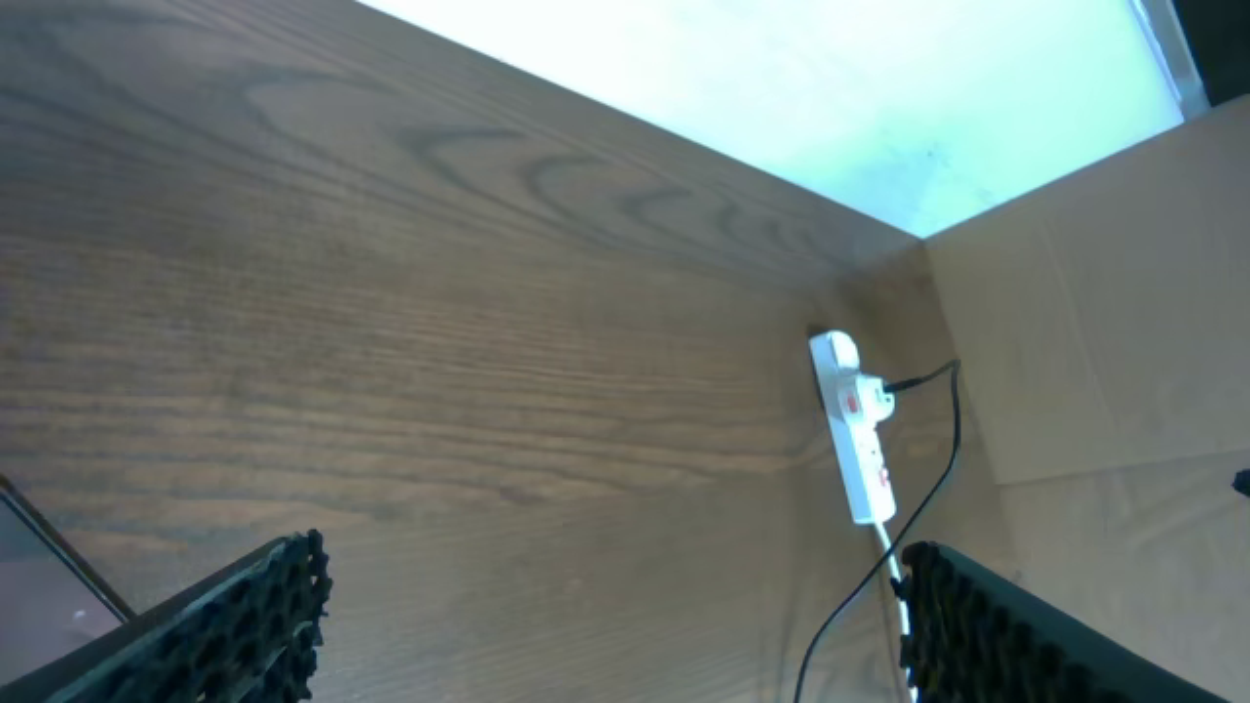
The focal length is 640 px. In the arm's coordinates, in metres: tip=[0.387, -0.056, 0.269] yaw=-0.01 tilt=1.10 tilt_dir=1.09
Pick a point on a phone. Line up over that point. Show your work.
Phone: at (63, 606)
Where the gripper would land: (215, 629)
Offset right in the image ≈ -0.055 m
Offset up in the image ≈ 0.006 m
Image right, in the arm's axes = (cos(yaw), sin(yaw)) = (cos(-0.01), sin(-0.01)) = (1.000, -0.010)
Image up, in the arm's axes = (-sin(yaw), cos(yaw)) = (0.010, 1.000)
Move = offset right × image right + offset up × image up = -0.055 × (1.000, -0.010) + 0.006 × (0.010, 1.000) = (-0.055, 0.007) m
Target = tip + move = (0.387, -0.056) + (-0.055, 0.007) = (0.332, -0.049) m
Length of the move = √((-0.055)² + 0.007²) = 0.055 m
Already lined up (within 0.02 m)? 0.055 ≥ 0.02, so no
